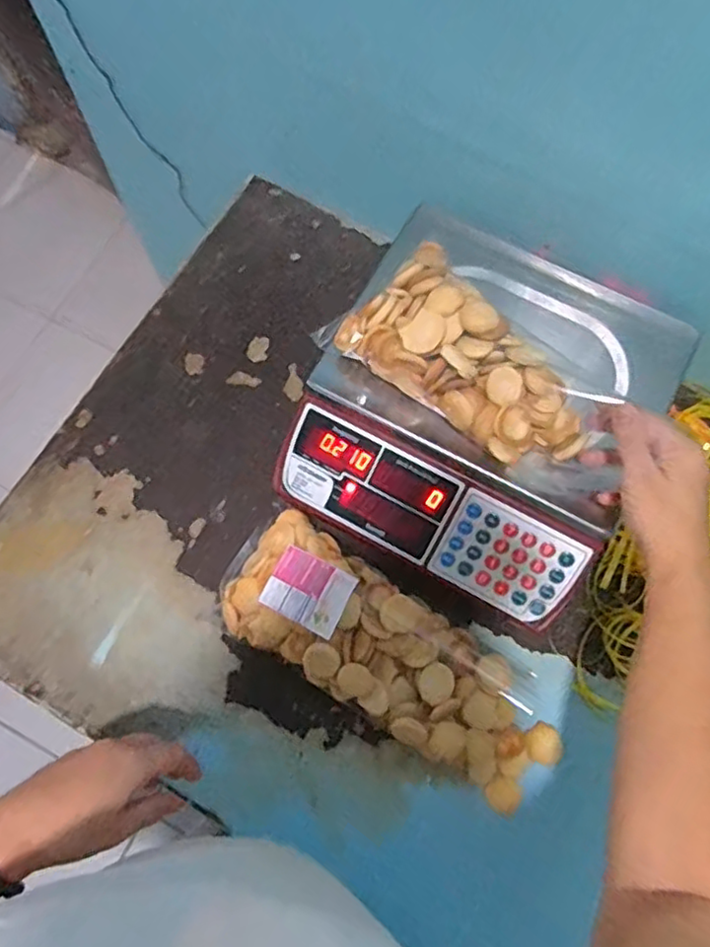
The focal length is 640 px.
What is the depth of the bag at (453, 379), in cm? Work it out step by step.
Edge pixels: (378, 293), (610, 489)
Actual size ~ 25.4 cm
Apparent size = sqrt((610 - 378)**2 + (489 - 293)**2) = 304 px
Distance = focal length * actual size / apparent size = 640 * 25.4 / 304 = 53.5 cm
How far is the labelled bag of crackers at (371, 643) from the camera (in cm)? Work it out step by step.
Edge pixels: (253, 548), (555, 765)
Actual size ~ 32.8 cm
Apparent size = sqrt((555 - 253)**2 + (765 - 548)**2) = 372 px
Distance = focal length * actual size / apparent size = 640 * 32.8 / 372 = 56.4 cm
